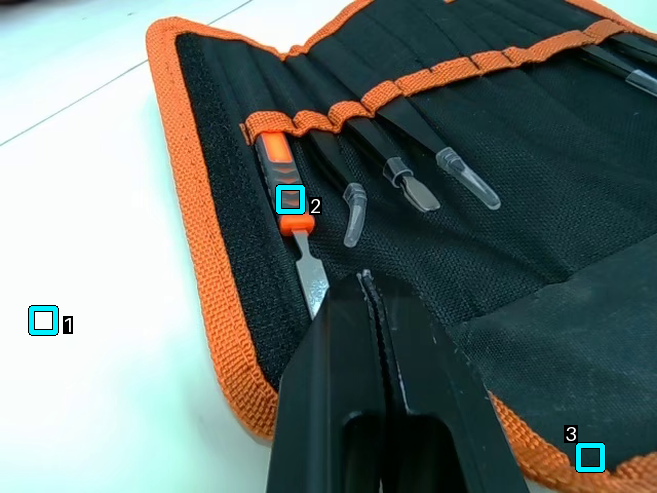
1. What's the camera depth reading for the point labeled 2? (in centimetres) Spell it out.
Twelve centimetres.
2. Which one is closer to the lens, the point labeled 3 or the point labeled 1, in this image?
The point labeled 3.
